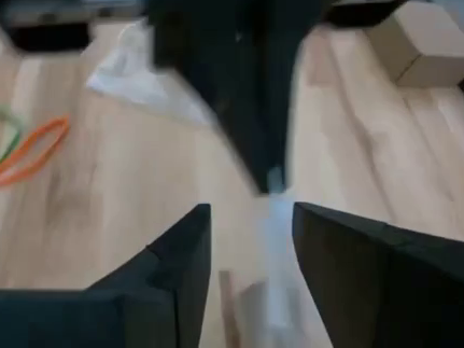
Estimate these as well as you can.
Operator: How far ahead, along the approach direction, is the small cardboard box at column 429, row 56 from the gripper fingers in millimetres?
Robot: Approximately 330 mm
Operator: The gripper should point straight at the small cardboard box. How far must it move in each in-plane direction in millimetres?
Robot: 238 mm to the right, then 21 mm up
